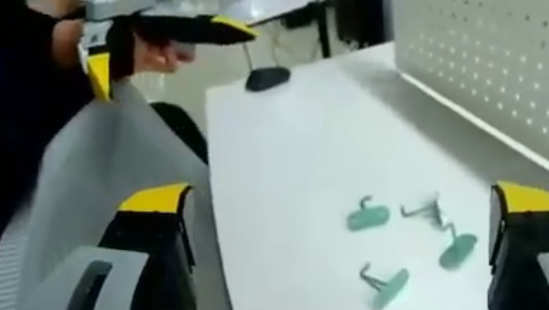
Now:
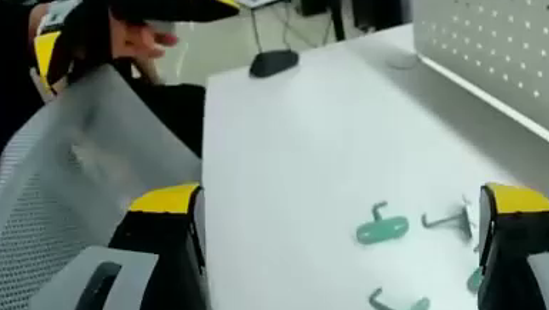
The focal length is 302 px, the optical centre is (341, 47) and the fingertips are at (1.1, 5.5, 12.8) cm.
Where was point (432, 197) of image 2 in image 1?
[409, 191]
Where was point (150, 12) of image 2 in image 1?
[173, 34]
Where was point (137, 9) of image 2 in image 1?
[160, 31]
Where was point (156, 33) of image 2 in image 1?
[178, 53]
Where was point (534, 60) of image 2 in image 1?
[505, 75]
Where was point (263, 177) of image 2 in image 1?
[265, 179]
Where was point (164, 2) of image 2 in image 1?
[187, 26]
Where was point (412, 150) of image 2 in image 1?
[392, 154]
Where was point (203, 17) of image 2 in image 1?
[222, 41]
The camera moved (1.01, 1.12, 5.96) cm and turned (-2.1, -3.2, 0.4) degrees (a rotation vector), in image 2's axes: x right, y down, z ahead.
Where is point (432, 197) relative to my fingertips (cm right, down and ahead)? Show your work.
In image 1: (409, 191)
Lens distortion: large, but it has little effect on this depth
Without the rotation = (409, 191) rotated by (2.1, 3.2, -0.4) degrees = (427, 179)
Disparity in y = 179 − 197 = -18 px
Pixels from centre = 179 − 47 = 132 px
Depth = (focal length × move down − pixels from centre × move ahead) / disparity = (302 × 1.12 − 132 × 5.96) / (-18) = (338.24 − 786.72) / (-18) = -448.48 / (-18) = 24.9 cm
Right of the camera ≈ 8.5 cm
Down from the camera ≈ 14.1 cm
Offset = (right, down, depth) − fingertips = (8.5, 14.1, 24.9) − (1.1, 5.5, 12.8) = (7.4, 8.6, 12.1) cm
Would closing now pinch that exact spot? no
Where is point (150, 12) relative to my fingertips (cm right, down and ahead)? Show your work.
In image 1: (173, 34)
Lens distortion: too large to triangulate
Depth by eye ≈ 23.2 cm
Right of the camera ≈ -17.2 cm
Down from the camera ≈ -3.2 cm
Offset = (right, down, depth) − fingertips = (-17.2, -3.2, 23.2) − (1.1, 5.5, 12.8) = (-18.3, -8.7, 10.4) cm
Would closing now pinch that exact spot? no
